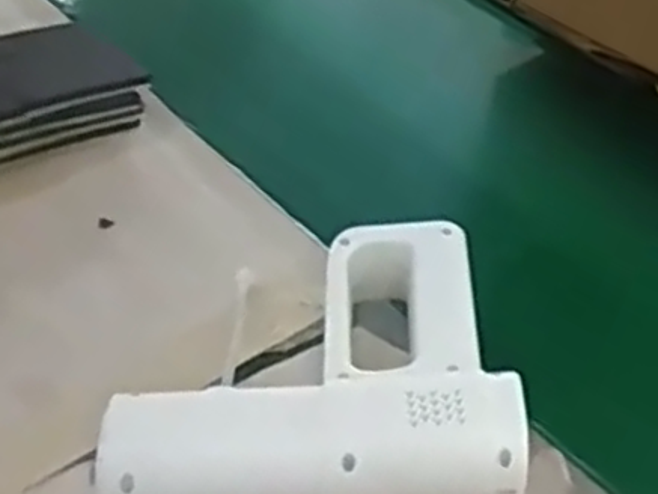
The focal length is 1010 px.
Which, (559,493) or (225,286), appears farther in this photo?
(225,286)

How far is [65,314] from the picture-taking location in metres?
0.581

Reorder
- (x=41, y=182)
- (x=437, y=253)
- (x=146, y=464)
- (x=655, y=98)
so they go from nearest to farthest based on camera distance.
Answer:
(x=146, y=464) → (x=437, y=253) → (x=41, y=182) → (x=655, y=98)

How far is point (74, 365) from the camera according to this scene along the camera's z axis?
1.863 ft

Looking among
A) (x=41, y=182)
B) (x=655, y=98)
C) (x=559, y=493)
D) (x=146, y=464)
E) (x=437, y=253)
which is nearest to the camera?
(x=146, y=464)

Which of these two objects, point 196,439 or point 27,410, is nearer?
point 196,439

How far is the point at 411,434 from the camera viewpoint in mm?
497

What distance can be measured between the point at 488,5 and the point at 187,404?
0.743 metres

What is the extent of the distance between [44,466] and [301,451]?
5.65 inches

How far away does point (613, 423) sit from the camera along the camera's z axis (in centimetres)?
82.7

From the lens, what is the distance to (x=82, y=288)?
60.1cm

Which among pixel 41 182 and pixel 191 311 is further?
pixel 41 182

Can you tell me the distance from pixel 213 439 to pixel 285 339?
14.1 cm

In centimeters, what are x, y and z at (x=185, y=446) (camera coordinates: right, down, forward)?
(-6.8, 9.6, 49.3)

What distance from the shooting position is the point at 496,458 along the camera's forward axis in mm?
499

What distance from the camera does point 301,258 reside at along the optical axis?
2.266 ft

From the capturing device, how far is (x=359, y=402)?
0.507 m

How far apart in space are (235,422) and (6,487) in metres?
0.131

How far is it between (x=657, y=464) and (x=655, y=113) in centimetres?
31.6

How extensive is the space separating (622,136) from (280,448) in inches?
21.00

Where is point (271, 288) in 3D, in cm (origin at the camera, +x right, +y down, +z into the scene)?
(-3.7, 2.7, 66.0)

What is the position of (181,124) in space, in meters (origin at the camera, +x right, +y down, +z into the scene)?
(-0.118, -0.098, 0.811)

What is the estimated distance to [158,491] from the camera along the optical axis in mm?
493
